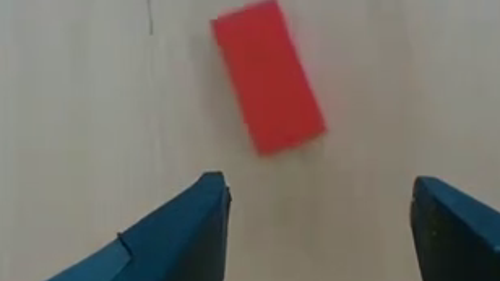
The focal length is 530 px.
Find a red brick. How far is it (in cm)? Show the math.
Location: (267, 75)
Opposite edges: (242, 8), (294, 146)
Size in the image = √((294 − 242)² + (146 − 8)²) = 147 px
True size ≈ 6.4 cm
Distance from the camera = focal length × true size / size in the image = 530 × 6.4 / 147 = 23.1 cm
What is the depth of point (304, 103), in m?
0.222
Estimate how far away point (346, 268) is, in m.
0.221
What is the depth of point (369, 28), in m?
0.239
